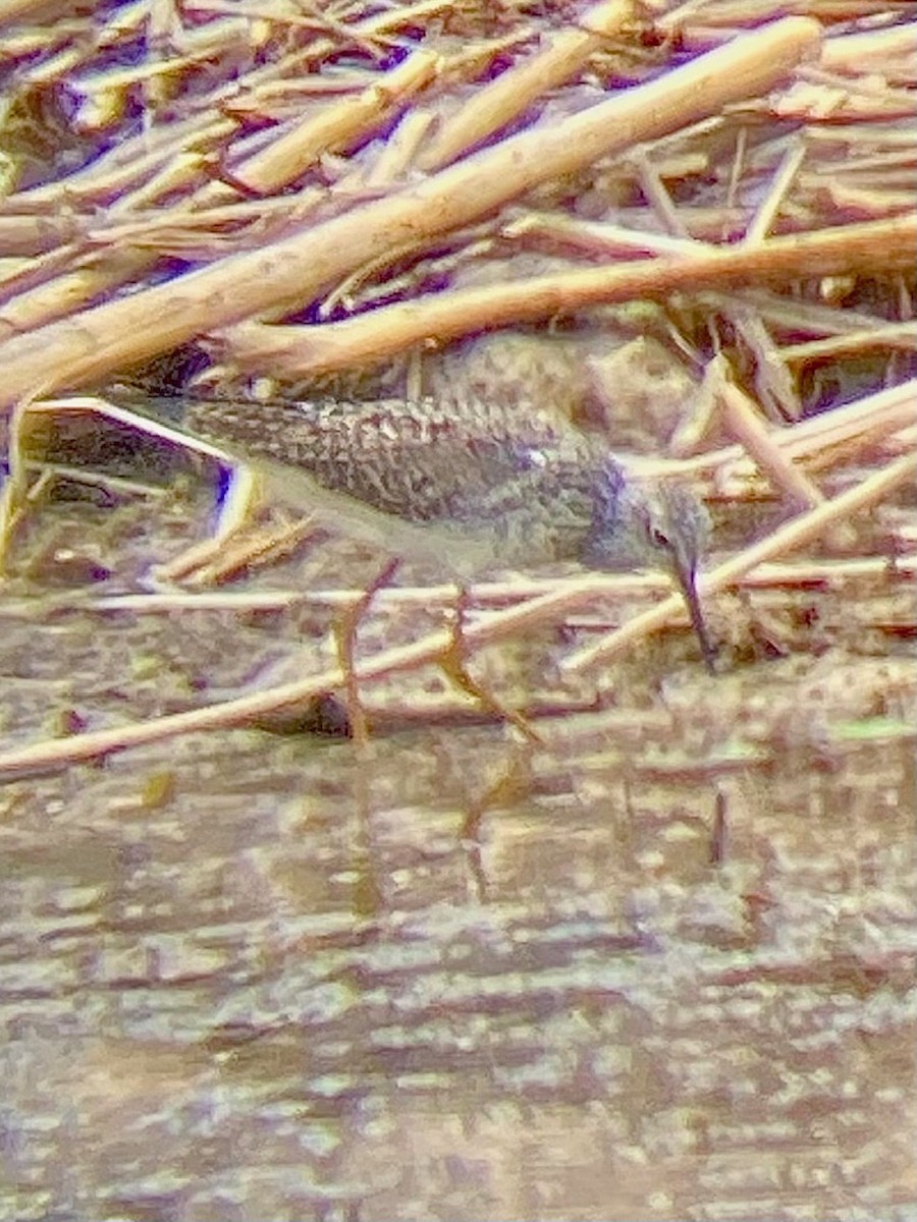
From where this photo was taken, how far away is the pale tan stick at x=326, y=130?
98.9 cm
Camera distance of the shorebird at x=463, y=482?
97.6 cm
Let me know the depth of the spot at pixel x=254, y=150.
98.8 cm
